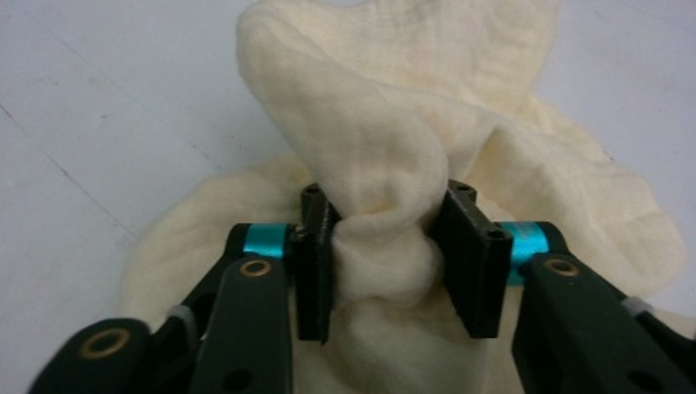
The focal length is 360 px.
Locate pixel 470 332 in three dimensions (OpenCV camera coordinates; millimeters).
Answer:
(27, 30, 78)

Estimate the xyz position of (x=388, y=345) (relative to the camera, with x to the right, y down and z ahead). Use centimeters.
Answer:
(1.0, 3.5, 8.4)

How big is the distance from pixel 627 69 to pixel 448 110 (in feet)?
0.34

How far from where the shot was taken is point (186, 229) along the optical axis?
0.10m

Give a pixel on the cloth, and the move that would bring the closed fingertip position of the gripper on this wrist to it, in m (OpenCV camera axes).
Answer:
(394,122), offset (0.003, -0.025, -0.026)

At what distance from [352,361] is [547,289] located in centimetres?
4.6

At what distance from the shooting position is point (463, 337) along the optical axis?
3.39 inches

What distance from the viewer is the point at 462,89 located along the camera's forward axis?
4.93 inches

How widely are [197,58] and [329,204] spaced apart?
104 millimetres

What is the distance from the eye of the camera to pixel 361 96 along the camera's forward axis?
8.5cm

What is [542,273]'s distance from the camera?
0.07 meters

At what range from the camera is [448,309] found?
89mm

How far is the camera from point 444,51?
4.99 inches

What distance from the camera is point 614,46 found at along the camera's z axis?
0.15m

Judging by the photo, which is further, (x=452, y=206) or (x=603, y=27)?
(x=603, y=27)

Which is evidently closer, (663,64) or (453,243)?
(453,243)

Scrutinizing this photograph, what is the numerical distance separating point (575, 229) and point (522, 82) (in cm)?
6.3

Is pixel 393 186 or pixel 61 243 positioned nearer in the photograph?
pixel 393 186
